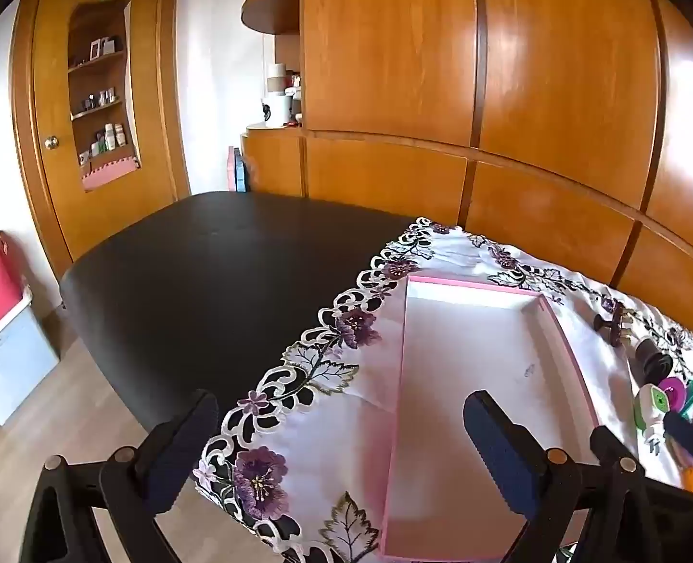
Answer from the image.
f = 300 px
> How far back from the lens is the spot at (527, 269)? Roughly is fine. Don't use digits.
forty-four centimetres
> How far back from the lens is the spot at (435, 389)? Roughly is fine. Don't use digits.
twenty-five centimetres
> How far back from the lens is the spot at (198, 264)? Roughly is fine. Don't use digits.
forty-five centimetres
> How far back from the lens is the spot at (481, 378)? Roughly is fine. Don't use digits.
twenty-six centimetres
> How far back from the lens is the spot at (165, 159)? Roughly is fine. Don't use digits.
one hundred forty-nine centimetres
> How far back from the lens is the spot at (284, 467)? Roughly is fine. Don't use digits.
nineteen centimetres
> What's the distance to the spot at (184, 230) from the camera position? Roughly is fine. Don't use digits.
fifty-eight centimetres
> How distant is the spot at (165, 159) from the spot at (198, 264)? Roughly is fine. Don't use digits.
one hundred fifty-five centimetres
